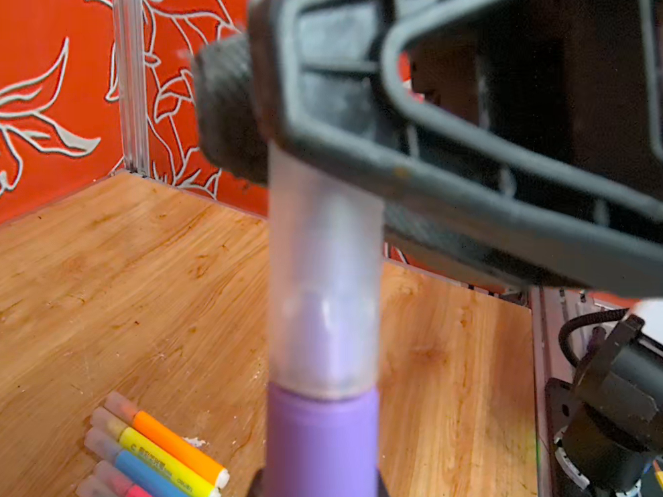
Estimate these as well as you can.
Checking: how far is the surface at <70, 174> from my camera right now? Answer in cm. Leave out the unit.
73.2
What depth does the camera see the surface at <221, 305> at? Answer in cm. Leave out the unit.
54.6
Okay, the surface at <43, 211> versus the surface at <43, 402>: which one's closer to the camera?
surface at <43, 402>
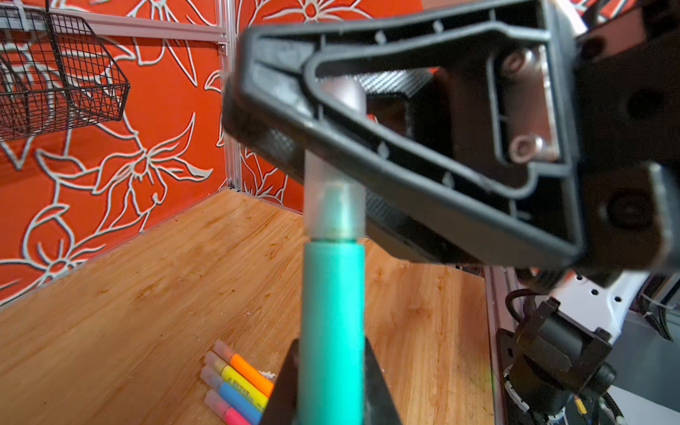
Checking: how far is the surface at <140, 38> from my camera right now? Answer in cm. Leave out the unit.
51.1
What depth does the camera see the surface at <450, 11> at? Answer in cm. Leave out the unit.
6.9
Okay, the surface at <646, 173> versus the surface at <598, 410>: which one's closer to the camera?
surface at <646, 173>
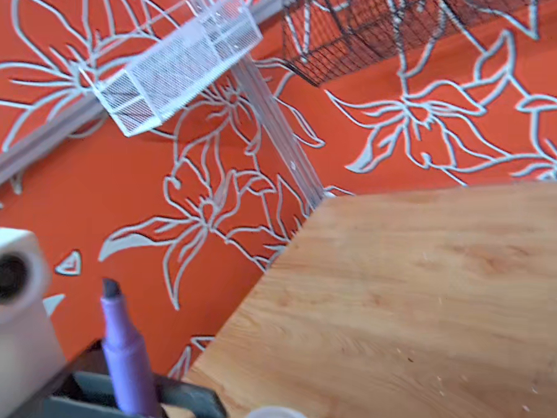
Checking: how far is the surface at <367, 161> from my camera right now? Answer in cm. Leave out the unit.
83.9
What depth does the camera see the surface at <111, 43> at? Answer in cm. Leave out the unit.
71.5
Okay, the surface at <75, 226> versus the surface at <262, 184>: which one's closer to the camera?
surface at <75, 226>
